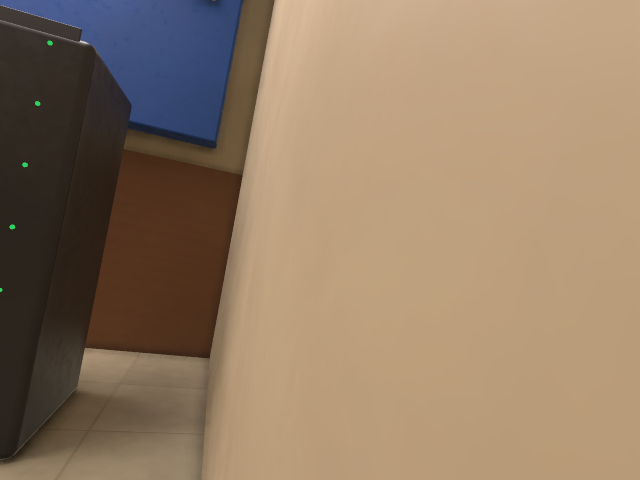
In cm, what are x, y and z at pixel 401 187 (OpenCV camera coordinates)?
(2.9, -1.8, 12.9)

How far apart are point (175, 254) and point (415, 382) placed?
5.235 feet

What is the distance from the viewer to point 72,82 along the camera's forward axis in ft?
2.542

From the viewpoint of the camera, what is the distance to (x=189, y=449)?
0.908m

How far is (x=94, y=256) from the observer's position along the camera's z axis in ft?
3.405

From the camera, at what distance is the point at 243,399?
405mm

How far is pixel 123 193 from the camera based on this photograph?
1.505m

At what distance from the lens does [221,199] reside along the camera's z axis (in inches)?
63.36

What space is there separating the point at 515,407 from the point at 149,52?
1675 millimetres

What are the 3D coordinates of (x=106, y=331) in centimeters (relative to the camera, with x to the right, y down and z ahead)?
(-87.1, 37.3, 149.3)

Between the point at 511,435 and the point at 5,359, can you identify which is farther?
the point at 5,359

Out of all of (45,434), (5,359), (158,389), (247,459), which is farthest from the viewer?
(158,389)

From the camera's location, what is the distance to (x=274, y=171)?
0.503 metres

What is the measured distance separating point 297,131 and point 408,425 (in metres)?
0.320

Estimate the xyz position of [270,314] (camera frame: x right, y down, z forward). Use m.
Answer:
(-0.045, 0.068, 0.336)

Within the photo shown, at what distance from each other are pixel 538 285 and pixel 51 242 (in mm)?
928

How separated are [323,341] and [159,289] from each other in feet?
5.029

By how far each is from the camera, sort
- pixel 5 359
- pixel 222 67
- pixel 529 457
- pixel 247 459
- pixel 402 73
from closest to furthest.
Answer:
pixel 529 457 < pixel 402 73 < pixel 247 459 < pixel 5 359 < pixel 222 67

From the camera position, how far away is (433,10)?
0.423ft

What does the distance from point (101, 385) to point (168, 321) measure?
1.336 feet

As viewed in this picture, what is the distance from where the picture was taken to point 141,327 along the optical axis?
1.528 metres

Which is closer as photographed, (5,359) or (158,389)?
(5,359)

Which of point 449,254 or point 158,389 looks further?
point 158,389
